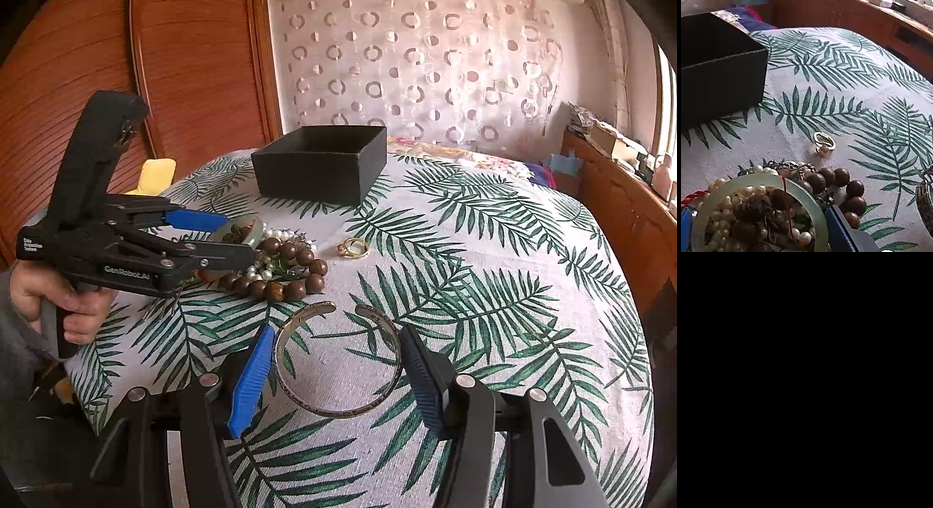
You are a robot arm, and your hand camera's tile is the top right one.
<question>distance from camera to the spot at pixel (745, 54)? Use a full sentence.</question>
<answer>From the lens, the spot at pixel (745, 54) is about 16.6cm away.</answer>
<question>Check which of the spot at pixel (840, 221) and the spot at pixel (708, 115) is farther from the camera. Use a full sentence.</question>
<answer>For the spot at pixel (840, 221) versus the spot at pixel (708, 115), the deeper object is the spot at pixel (708, 115).</answer>
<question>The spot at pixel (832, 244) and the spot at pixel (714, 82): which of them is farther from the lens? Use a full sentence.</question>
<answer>Between the spot at pixel (832, 244) and the spot at pixel (714, 82), the greater distance from the camera belongs to the spot at pixel (714, 82).</answer>
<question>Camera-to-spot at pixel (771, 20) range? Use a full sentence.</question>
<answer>The spot at pixel (771, 20) appears at a camera distance of 182.3cm.</answer>
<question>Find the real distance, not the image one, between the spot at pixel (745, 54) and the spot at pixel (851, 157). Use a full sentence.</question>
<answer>The Euclidean distance from the spot at pixel (745, 54) to the spot at pixel (851, 157) measures 11.8cm.</answer>
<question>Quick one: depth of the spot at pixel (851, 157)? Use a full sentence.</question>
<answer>The camera depth at the spot at pixel (851, 157) is 19.4cm.</answer>
